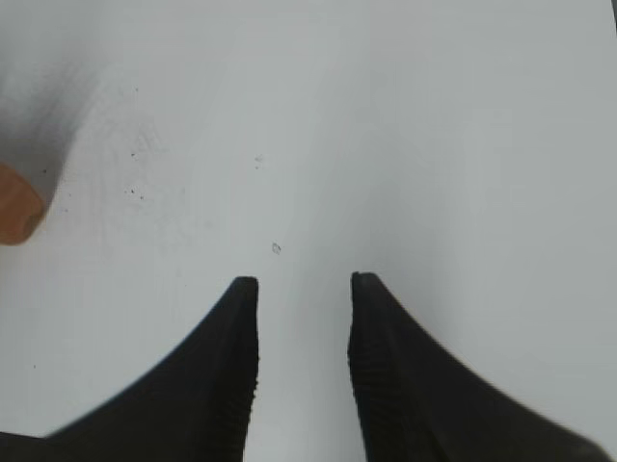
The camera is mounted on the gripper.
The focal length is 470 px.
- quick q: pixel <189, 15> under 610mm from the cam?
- yes
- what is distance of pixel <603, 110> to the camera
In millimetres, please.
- 446mm
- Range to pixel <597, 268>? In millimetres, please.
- 394mm
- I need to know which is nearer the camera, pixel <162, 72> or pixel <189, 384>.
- pixel <189, 384>
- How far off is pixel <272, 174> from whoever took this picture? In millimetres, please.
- 414mm
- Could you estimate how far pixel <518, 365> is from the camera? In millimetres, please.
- 366mm
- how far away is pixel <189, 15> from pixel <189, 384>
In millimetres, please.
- 465mm
